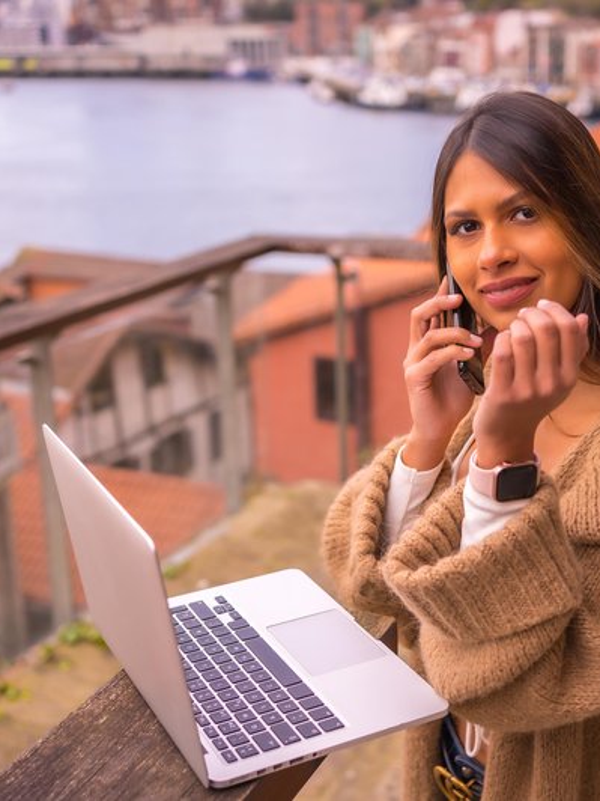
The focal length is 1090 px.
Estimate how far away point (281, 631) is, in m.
0.850
